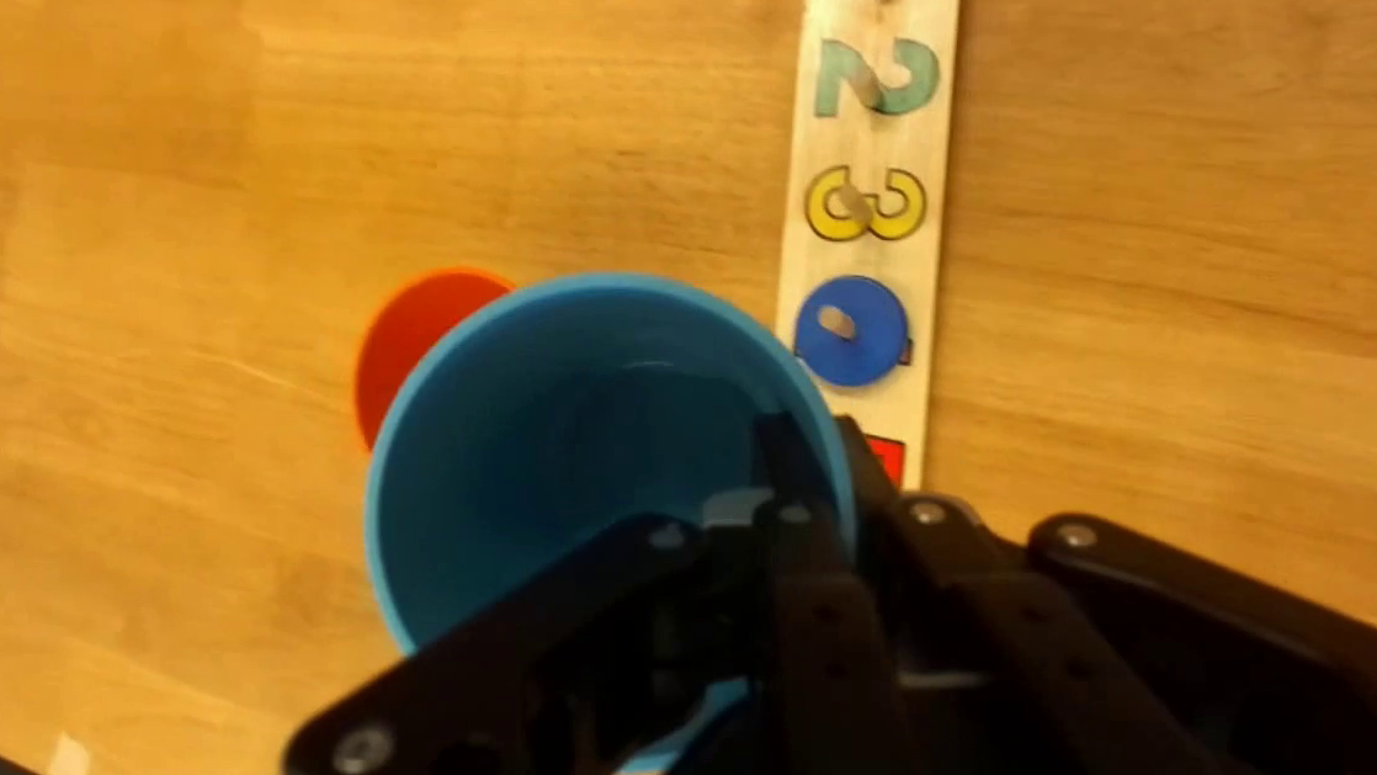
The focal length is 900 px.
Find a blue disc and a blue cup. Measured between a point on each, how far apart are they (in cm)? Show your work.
Blue disc: at (854, 361), depth ≈ 30.7 cm
Blue cup: at (574, 408), depth ≈ 20.3 cm
Difference across the image ≈ 8.7 cm
Depth difference = 30.7 - 20.3 = 10.4 cm
Straight-line distance = √(difference across the image² + depth difference²) = √(8.7² + 10.4²) = 13.6 cm
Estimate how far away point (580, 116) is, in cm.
36.8
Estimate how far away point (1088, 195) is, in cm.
30.1
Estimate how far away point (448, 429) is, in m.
0.16
